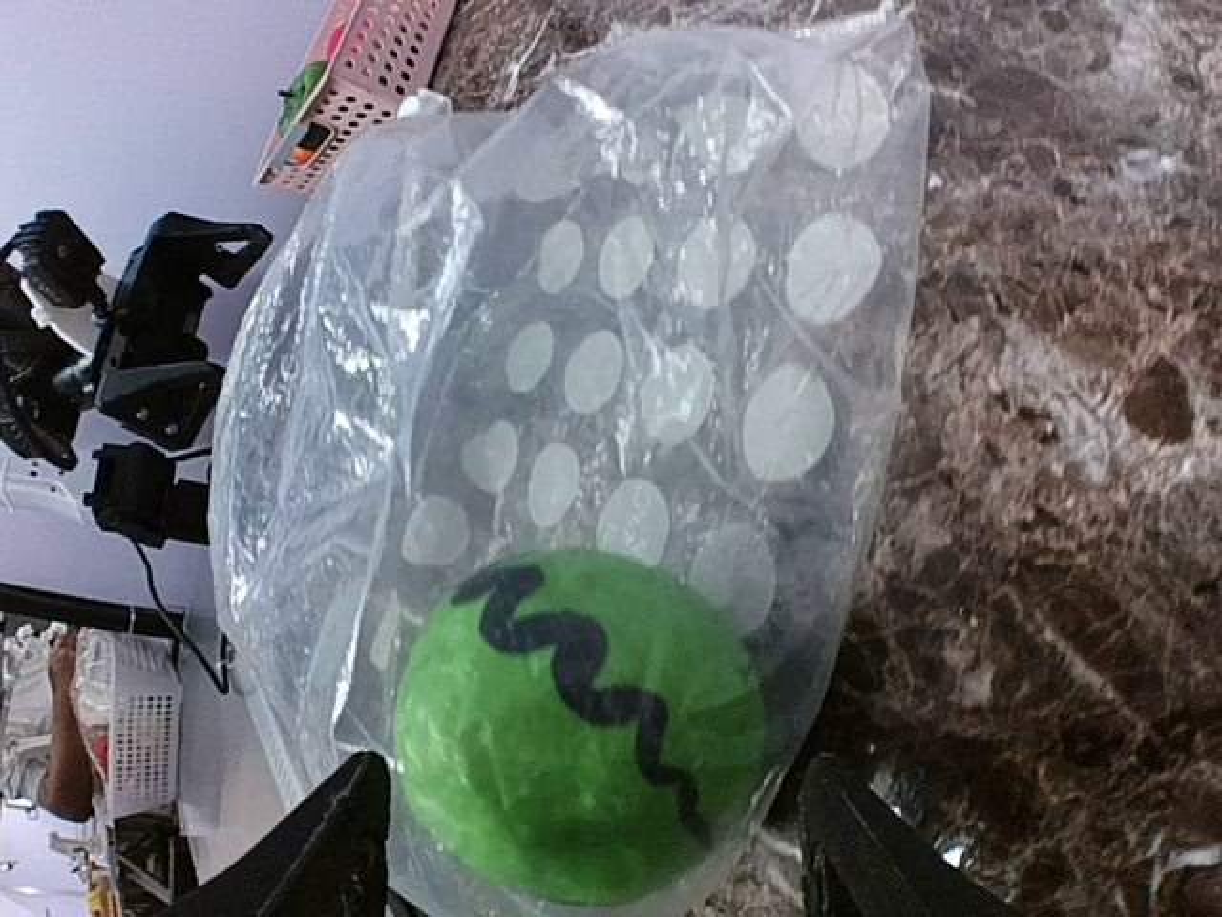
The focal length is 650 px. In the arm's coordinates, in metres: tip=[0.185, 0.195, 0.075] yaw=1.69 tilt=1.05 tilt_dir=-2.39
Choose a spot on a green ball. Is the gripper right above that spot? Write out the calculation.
Green ball: at (579, 740)
Spot straight below the gripper: (649, 781)
Error right in the image ≈ -0.007 m
Error up in the image ≈ 0.008 m
Image right, in the arm's axes = (cos(yaw), sin(yaw)) = (cos(1.69), sin(1.69)) = (-0.119, 0.993)
Image up, in the arm's axes = (-sin(yaw), cos(yaw)) = (-0.993, -0.119)
Move = error right * image right + error up * image up = -0.007 * (-0.119, 0.993) + 0.008 * (-0.993, -0.119) = (-0.007, -0.008) m
New position = tip + move = (0.185, 0.195) + (-0.007, -0.008) = (0.178, 0.187) m
Distance to move = sqrt((-0.007)^2 + (-0.008)^2) = 0.011 m
Lined up (within 0.02 m)? 0.011 < 0.02, so yes
